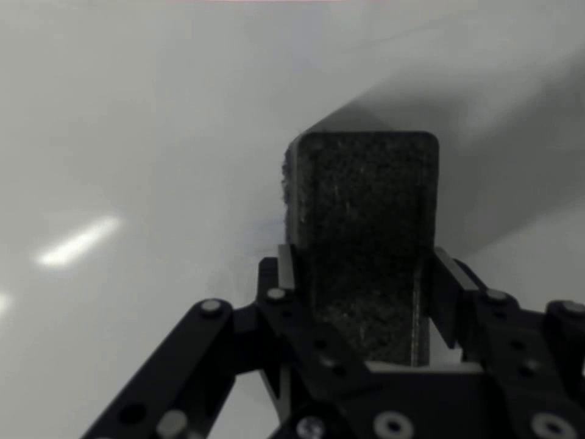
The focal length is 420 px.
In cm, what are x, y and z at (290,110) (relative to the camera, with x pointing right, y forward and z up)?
(-0.1, 18.0, 4.7)

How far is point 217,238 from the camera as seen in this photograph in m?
0.19

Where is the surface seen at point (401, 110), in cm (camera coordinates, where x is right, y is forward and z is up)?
(4.7, 18.3, 4.7)

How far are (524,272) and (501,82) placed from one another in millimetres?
88

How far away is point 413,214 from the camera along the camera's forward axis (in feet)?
0.49

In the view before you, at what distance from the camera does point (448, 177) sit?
0.622 ft

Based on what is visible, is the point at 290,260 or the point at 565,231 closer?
the point at 290,260

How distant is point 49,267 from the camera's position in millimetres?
189

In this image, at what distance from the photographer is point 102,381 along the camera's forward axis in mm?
204

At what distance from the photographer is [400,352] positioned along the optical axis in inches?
6.13

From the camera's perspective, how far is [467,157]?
18.8 centimetres

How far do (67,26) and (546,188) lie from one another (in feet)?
0.72

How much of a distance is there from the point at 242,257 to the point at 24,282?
10.3 centimetres

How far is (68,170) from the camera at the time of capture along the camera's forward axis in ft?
0.59

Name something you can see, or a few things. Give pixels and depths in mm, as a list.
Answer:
- whiteboard (167,152): 182 mm

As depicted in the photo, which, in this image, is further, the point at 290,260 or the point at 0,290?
the point at 0,290

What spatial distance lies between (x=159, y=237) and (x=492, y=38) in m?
0.17
